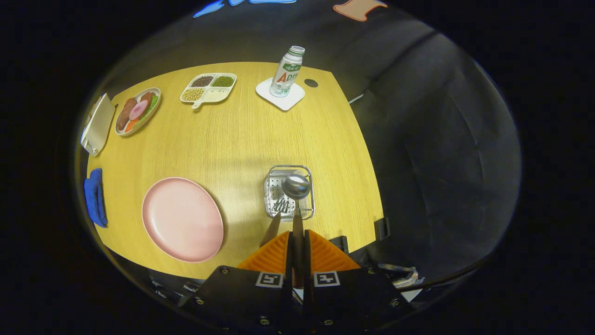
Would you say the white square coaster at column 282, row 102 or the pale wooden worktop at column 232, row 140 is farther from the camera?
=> white square coaster
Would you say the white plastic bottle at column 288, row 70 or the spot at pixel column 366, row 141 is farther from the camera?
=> spot at pixel column 366, row 141
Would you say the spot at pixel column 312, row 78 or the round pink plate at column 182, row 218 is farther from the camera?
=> spot at pixel column 312, row 78
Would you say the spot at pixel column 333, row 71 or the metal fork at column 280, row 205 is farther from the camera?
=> spot at pixel column 333, row 71
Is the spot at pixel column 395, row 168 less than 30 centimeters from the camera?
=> No
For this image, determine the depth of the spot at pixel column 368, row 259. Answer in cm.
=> 106.7
